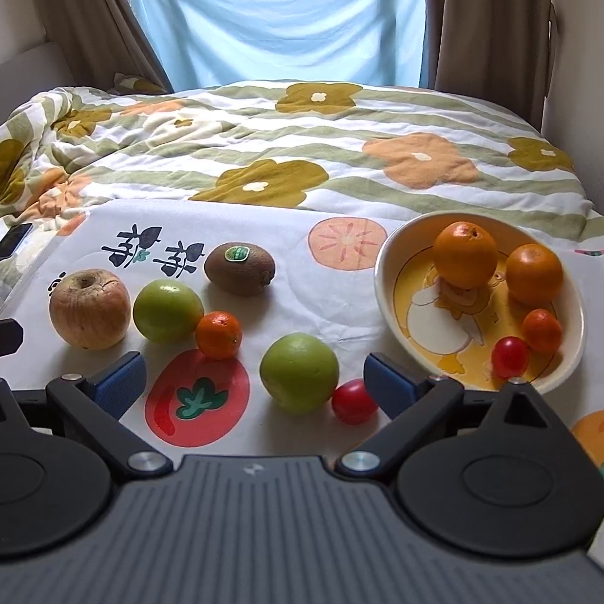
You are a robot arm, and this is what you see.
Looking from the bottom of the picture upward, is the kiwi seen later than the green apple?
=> yes
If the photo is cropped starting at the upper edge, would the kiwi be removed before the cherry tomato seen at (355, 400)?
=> yes
